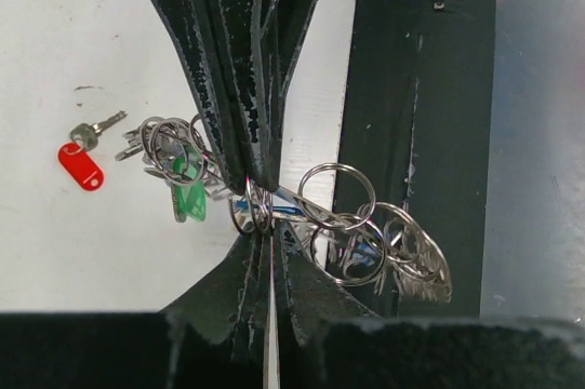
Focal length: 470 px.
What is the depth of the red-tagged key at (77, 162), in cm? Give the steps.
Real span ≈ 4.9 cm
Edge pixels: (63, 146), (99, 187)
Apparent span = √((99 − 63)² + (187 − 146)²) = 55 px
Distance from the camera = focal length × real span ÷ apparent span = 470 × 4.9 ÷ 55 = 41.9 cm
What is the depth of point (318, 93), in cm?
41.8
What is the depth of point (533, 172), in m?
0.40
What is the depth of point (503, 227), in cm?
39.4
